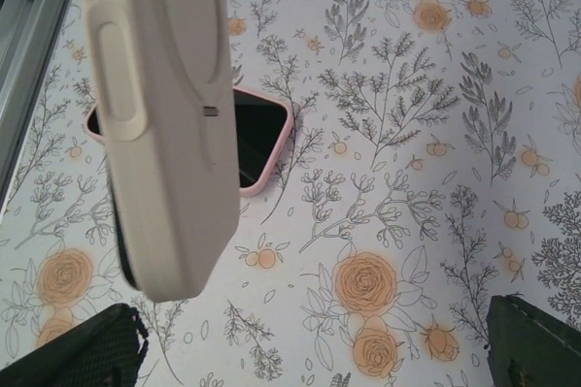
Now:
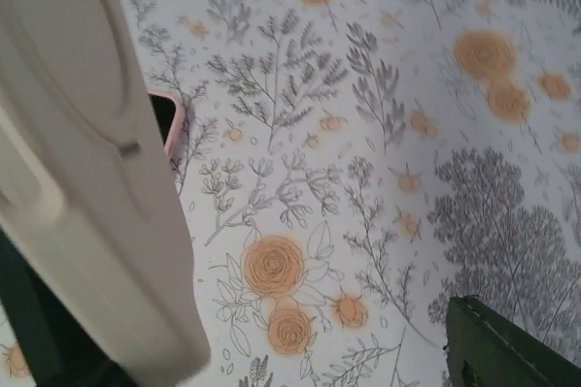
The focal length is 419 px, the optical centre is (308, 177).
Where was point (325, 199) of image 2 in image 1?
[425, 223]
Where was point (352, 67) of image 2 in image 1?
[464, 95]
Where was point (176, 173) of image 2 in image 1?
[278, 177]
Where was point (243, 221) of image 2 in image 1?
[339, 234]
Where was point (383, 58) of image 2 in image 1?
[497, 90]
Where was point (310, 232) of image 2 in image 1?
[406, 254]
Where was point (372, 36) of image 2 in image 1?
[487, 67]
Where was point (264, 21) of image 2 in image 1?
[379, 42]
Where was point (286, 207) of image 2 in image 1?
[383, 225]
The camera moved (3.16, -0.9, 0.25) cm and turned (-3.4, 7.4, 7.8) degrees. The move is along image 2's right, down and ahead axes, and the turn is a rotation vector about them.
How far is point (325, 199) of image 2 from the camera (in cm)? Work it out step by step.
In image 1: (425, 223)
Lens distortion: small
Corrected for the turn = (425, 223) rotated by (3.4, -7.4, -7.8) degrees = (372, 185)
Parallax in x = 372 - 325 = 47 px
Pixels from centre = 372 - 308 = 64 px
Depth = (focal length × move right - pixels from centre × move ahead) / parallax = (419 × 3.16 - 64 × 0.25) / 47 = (1324.04 - 16) / 47 = 1308.04 / 47 = 27.8 cm
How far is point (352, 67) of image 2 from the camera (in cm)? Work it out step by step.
In image 1: (464, 95)
Lens distortion: small
Corrected for the turn = (464, 95) rotated by (3.4, -7.4, -7.8) degrees = (393, 56)
Parallax in x = 393 - 352 = 41 px
Pixels from centre = 393 - 308 = 85 px
Depth = (focal length × move right - pixels from centre × move ahead) / parallax = (419 × 3.16 - 85 × 0.25) / 41 = (1324.04 - 21.25) / 41 = 1302.79 / 41 = 31.8 cm
